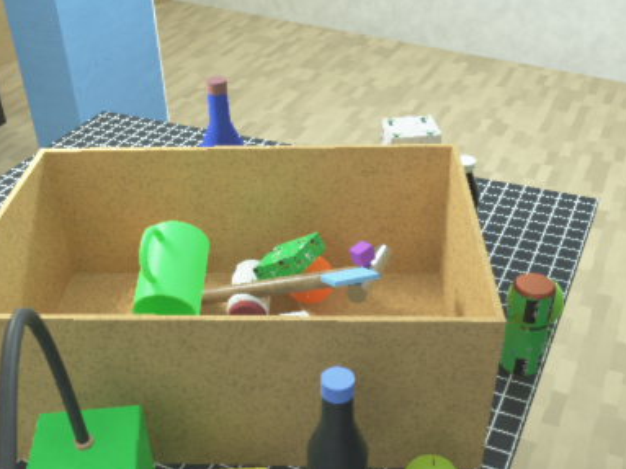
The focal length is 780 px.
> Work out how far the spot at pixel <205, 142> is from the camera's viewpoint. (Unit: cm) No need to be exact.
116 cm, roughly.
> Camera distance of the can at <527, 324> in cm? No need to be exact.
Approximately 98 cm.
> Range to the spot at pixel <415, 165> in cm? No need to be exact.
Around 113 cm.
